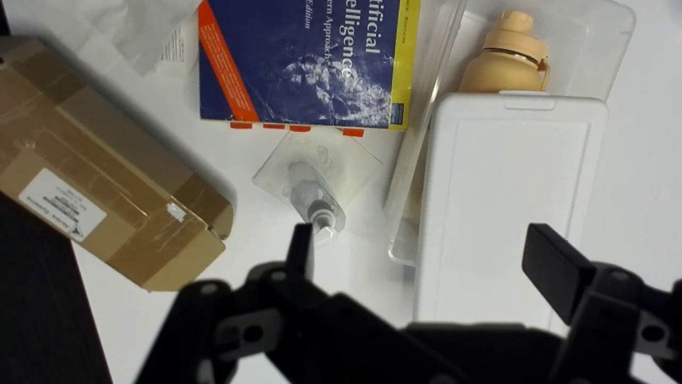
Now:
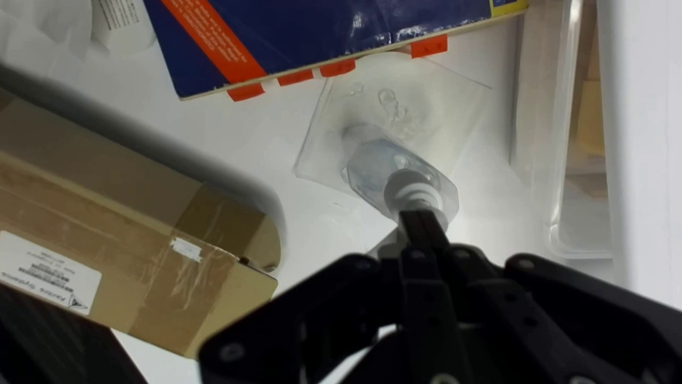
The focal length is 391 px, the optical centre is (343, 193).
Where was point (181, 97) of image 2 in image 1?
[202, 118]
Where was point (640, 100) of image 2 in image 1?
[437, 192]
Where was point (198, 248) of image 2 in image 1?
[183, 213]
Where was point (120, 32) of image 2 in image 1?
[168, 63]
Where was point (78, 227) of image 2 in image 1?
[104, 179]
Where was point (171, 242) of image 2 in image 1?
[167, 205]
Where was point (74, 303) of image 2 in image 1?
[75, 231]
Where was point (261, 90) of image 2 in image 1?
[250, 127]
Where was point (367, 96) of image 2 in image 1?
[311, 147]
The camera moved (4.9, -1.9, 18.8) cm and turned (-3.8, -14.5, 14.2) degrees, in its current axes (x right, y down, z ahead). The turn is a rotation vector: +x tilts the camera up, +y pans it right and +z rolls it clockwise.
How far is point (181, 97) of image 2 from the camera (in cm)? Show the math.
Match in image 1: (202, 118)
Lens distortion: small
Without the rotation = (202, 118) rotated by (3.8, 14.5, -14.2) degrees = (288, 120)
Parallax in x = 288 - 181 = 107 px
Pixels from centre = 288 - 343 = -55 px
Depth = (focal length · move right - pixels from centre · move ahead) / parallax = (391 · 4.9 - (-55) · 18.8) / 107 = (1915.9 - (-1034)) / 107 = 2949.9 / 107 = 27.6 cm
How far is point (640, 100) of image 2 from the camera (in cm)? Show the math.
Match in image 1: (437, 192)
Lens distortion: small
Without the rotation = (437, 192) rotated by (3.8, 14.5, -14.2) degrees = (544, 126)
Parallax in x = 544 - 640 = -96 px
Pixels from centre = 544 - 343 = 201 px
Depth = (focal length · move right - pixels from centre · move ahead) / parallax = (391 · 4.9 - 201 · 18.8) / (-96) = (1915.9 - 3778.8) / (-96) = -1862.9 / (-96) = 19.4 cm
